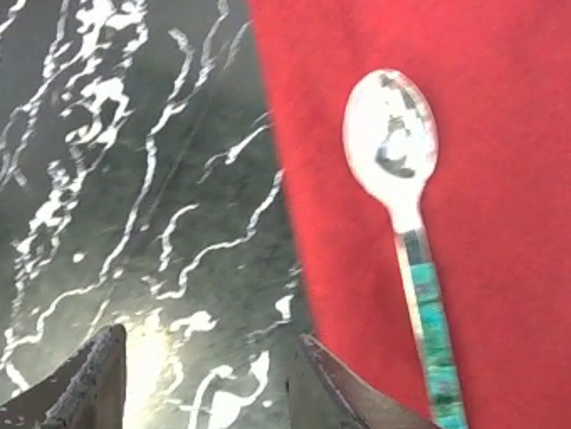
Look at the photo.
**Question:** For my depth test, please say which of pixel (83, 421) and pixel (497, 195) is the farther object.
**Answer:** Pixel (497, 195).

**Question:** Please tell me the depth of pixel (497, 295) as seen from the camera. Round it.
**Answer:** Approximately 32 centimeters.

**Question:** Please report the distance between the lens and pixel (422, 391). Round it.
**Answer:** Approximately 31 centimeters.

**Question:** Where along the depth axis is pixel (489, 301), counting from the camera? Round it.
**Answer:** Approximately 32 centimeters.

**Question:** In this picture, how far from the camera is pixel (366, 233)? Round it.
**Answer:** Approximately 34 centimeters.

